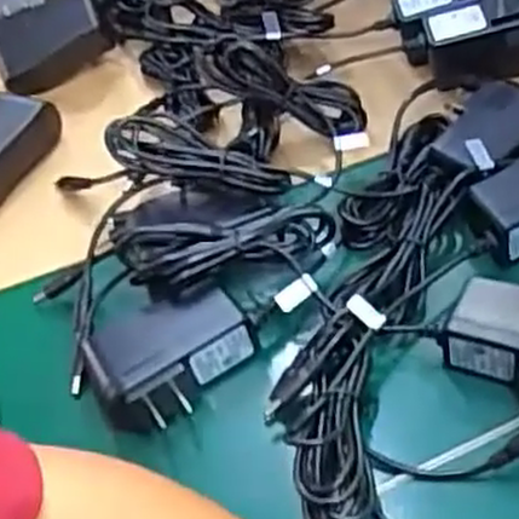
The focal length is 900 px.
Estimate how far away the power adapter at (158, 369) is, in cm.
40.9
